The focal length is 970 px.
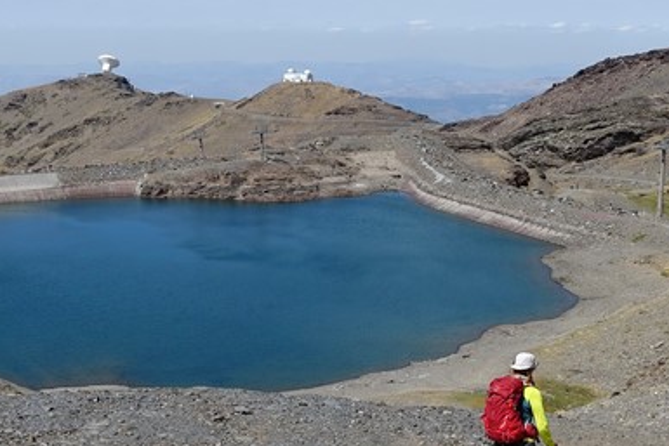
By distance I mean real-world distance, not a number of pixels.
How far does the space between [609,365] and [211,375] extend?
17.1 m

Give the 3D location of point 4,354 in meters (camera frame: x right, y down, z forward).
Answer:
(-15.90, 6.37, 45.87)

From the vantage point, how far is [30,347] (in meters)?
47.1

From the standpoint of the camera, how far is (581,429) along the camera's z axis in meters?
22.3

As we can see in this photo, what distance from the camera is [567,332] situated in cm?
4834

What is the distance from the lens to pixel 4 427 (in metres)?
19.4

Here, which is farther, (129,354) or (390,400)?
(129,354)

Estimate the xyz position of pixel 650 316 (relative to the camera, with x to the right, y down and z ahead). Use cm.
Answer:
(1309, 391, 4126)

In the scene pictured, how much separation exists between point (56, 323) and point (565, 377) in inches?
1148

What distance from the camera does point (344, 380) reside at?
4161cm

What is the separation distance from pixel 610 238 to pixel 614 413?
49.2 meters

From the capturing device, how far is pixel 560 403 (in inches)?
1216

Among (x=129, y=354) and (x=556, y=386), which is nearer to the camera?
(x=556, y=386)

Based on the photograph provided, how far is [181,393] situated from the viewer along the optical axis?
24119 mm

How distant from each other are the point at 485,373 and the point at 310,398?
15.5 m

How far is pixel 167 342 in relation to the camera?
1887 inches

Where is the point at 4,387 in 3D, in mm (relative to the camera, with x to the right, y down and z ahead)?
(-11621, 5816, 33521)

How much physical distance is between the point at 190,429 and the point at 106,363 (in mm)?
24700

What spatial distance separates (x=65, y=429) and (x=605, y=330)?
91.2 feet

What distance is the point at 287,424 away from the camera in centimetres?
2163
